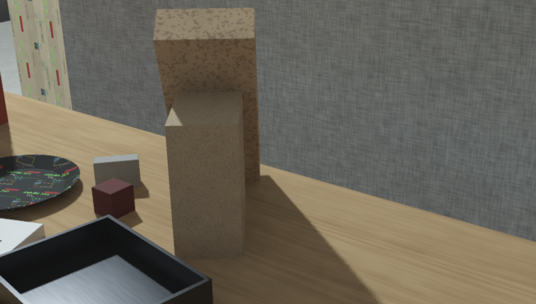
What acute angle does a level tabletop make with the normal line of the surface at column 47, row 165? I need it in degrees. 57°
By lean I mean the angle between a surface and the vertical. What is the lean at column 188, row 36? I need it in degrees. 59°
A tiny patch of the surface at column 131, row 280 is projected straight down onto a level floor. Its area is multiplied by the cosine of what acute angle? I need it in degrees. 0°
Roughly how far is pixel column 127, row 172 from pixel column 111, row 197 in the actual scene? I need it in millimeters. 81 millimeters
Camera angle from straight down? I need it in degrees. 68°
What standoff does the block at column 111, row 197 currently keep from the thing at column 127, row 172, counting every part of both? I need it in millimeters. 36 millimeters
